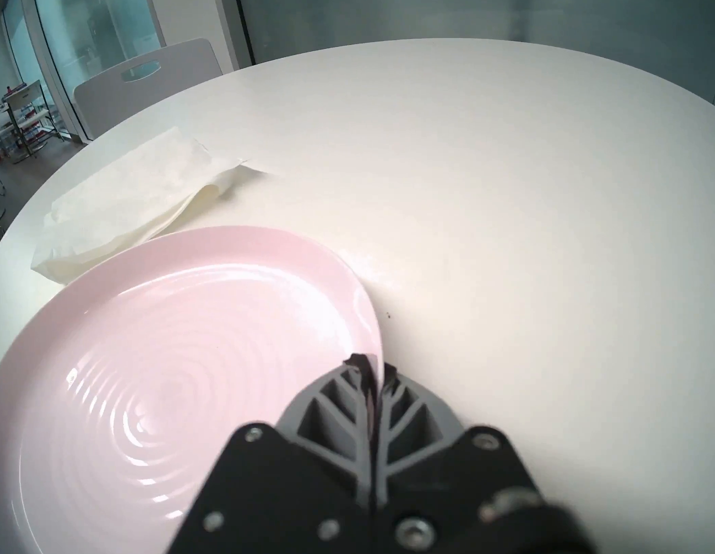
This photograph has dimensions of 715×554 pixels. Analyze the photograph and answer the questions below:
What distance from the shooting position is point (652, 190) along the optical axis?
19.3 centimetres

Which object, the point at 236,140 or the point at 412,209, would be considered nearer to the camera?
the point at 412,209

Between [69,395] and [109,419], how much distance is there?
32 millimetres

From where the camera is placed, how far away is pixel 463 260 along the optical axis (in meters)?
0.167

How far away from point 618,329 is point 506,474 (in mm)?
106

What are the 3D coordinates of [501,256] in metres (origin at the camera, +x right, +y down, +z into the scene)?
(0.074, -0.011, 0.165)

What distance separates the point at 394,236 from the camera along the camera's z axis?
0.187 metres

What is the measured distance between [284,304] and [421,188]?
0.122 m

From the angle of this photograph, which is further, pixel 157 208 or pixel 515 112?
pixel 515 112

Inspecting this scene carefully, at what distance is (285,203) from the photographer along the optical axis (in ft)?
0.747

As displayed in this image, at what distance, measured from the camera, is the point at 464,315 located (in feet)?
0.468

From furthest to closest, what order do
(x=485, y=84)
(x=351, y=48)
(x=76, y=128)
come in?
1. (x=76, y=128)
2. (x=351, y=48)
3. (x=485, y=84)

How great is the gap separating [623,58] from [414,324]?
795 mm

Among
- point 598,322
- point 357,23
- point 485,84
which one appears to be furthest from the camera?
point 357,23

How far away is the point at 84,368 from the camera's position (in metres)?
0.149

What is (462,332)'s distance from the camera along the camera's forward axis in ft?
0.447

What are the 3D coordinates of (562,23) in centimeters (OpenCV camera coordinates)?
(42.2, -52.7, 57.1)

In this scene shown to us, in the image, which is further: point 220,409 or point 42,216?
point 42,216

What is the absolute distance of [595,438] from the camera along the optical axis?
0.321 ft

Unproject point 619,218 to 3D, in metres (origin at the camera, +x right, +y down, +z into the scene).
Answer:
(0.156, -0.035, 0.176)

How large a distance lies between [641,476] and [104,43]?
282.1 cm

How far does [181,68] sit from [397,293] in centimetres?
115.8

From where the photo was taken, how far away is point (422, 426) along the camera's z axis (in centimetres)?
8.9
